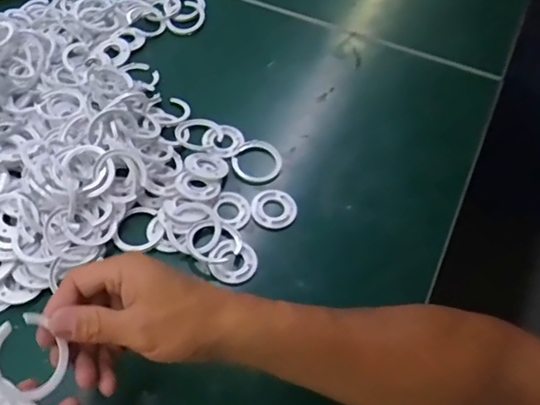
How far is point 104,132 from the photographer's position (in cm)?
49.2

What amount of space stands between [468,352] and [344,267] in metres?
0.131

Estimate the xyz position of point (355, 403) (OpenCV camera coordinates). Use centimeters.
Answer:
(6.0, 14.5, 39.1)

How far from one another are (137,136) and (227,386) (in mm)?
252

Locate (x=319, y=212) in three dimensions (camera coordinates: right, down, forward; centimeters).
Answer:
(4.7, 0.9, 52.4)

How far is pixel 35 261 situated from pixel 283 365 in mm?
234

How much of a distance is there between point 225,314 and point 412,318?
0.143 metres

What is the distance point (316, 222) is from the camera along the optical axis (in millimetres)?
512

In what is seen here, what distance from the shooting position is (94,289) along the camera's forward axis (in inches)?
13.50

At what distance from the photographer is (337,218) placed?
515 mm

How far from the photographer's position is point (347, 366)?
1.238 feet

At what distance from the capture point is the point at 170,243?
1.581 feet

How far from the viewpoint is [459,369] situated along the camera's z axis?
0.389 m

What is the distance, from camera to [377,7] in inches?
44.80

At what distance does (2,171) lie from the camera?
0.486m

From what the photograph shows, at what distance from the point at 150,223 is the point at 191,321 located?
0.184 metres

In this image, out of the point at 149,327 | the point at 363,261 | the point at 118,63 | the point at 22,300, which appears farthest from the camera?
the point at 118,63

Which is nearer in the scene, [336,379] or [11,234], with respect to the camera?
[336,379]

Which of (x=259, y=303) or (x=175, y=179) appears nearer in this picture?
(x=259, y=303)

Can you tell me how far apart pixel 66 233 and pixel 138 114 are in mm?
160

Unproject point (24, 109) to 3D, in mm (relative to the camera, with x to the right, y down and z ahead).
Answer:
(-257, -98, 525)

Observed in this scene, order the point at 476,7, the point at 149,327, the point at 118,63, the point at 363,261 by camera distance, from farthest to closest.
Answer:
the point at 476,7 > the point at 118,63 > the point at 363,261 > the point at 149,327

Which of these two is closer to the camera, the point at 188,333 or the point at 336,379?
the point at 188,333
